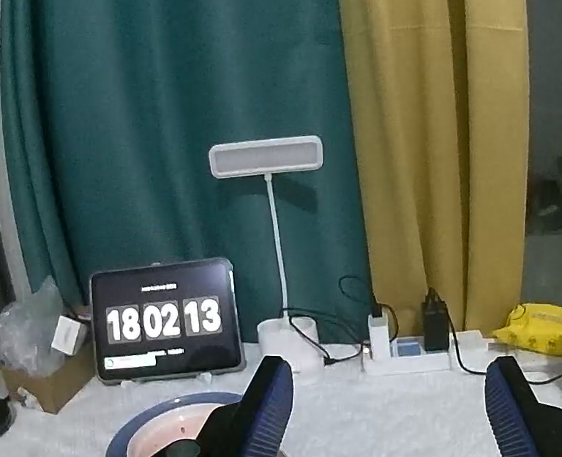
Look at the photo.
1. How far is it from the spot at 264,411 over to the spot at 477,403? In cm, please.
51.0
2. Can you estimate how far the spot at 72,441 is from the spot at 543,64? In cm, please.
104.1
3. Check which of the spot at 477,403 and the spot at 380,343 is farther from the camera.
spot at 380,343
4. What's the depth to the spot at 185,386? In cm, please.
65.6
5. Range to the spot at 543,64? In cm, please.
74.4
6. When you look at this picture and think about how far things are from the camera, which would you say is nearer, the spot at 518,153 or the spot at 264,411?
spot at 264,411
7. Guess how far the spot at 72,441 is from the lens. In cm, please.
52.8
